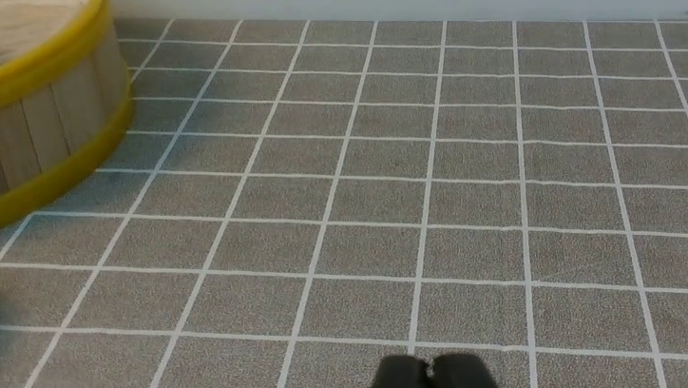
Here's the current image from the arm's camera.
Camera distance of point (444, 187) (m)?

0.430

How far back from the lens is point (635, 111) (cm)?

48.1

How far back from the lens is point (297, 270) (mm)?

383

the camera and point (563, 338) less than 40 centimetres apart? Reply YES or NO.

YES

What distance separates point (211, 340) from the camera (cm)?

35.0

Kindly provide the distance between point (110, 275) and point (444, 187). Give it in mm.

163

